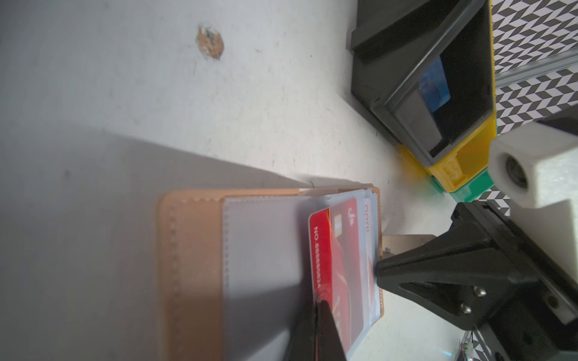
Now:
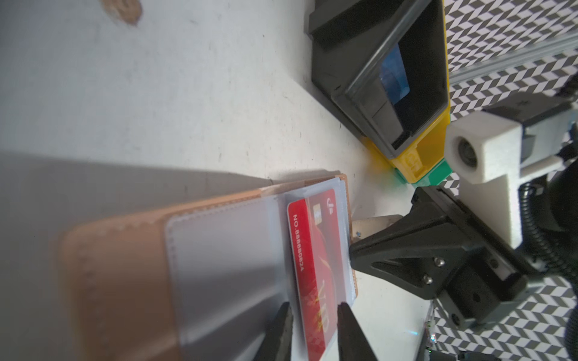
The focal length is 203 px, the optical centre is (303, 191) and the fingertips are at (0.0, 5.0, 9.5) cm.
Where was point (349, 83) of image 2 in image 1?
[388, 95]
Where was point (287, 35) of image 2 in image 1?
[330, 53]
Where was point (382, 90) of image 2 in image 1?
[421, 99]
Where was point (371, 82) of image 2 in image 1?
[411, 92]
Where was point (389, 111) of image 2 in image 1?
[427, 119]
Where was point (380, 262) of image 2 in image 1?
[410, 283]
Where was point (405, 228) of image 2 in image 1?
[439, 249]
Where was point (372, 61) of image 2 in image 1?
[412, 74]
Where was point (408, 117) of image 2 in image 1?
[447, 125]
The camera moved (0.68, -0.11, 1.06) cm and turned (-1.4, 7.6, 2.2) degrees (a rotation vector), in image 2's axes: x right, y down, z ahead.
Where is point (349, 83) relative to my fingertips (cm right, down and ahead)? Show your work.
Match in image 1: (388, 95)
Lens distortion: small
Corrected for the turn = (388, 95) rotated by (1.4, -7.6, -2.2) degrees = (355, 91)
Disparity in y = 91 − 83 = 8 px, too small to triangulate
Depth ≈ 11.9 cm
Right of the camera ≈ 2.7 cm
Down from the camera ≈ -6.0 cm
Offset = (right, down, depth) − fingertips = (2.7, -6.0, 11.9) − (0.0, 5.0, 9.5) = (2.7, -11.0, 2.4) cm
Between the fingers? no
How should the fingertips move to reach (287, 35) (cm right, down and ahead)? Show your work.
Match in image 1: (330, 53)
Lens distortion: small
Corrected for the turn = (330, 53) rotated by (1.4, -7.6, -2.2) degrees = (298, 46)
Disparity in x = 298 − 287 = 11 px
Pixels from centre = 298 − 303 = -5 px
Depth = (focal length × move right − pixels from centre × move ahead) / disparity = (203 × 0.68 − (-5) × 1.06) / 11 = (138.04 − (-5.3)) / 11 = 143.34 / 11 = 13.0 cm
Right of the camera ≈ -1.1 cm
Down from the camera ≈ -9.5 cm
Offset = (right, down, depth) − fingertips = (-1.1, -9.5, 13.0) − (0.0, 5.0, 9.5) = (-1.1, -14.5, 3.5) cm
Between the fingers? no
